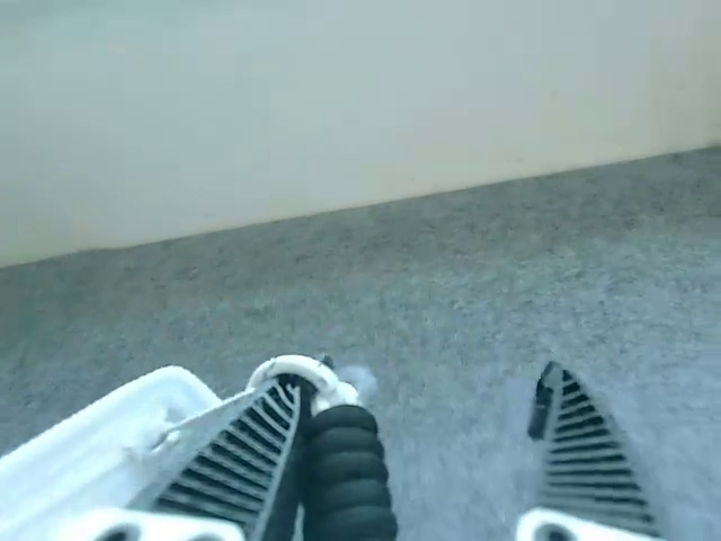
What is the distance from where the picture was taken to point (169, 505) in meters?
0.076

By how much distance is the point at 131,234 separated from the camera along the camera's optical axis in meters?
0.508

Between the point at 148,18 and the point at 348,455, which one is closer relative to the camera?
the point at 348,455

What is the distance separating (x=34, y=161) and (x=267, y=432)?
0.482m

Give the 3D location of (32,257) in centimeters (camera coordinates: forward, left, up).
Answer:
(50.9, 34.3, 1.3)

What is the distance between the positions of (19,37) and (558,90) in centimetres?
44.6

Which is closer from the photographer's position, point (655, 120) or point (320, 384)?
point (320, 384)

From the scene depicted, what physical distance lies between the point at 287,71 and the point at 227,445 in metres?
0.397

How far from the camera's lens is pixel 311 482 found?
0.098 metres

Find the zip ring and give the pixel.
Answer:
[295, 370]

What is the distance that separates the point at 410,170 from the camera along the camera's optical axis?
488 millimetres

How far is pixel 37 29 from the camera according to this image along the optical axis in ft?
1.276

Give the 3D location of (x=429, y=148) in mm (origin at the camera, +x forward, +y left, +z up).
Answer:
(479, -51, 116)

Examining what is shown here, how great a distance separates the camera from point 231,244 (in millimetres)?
467

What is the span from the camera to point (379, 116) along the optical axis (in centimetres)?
45.8

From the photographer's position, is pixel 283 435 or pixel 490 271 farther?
pixel 490 271

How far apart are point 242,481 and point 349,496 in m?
0.020

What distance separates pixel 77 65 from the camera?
0.410 metres
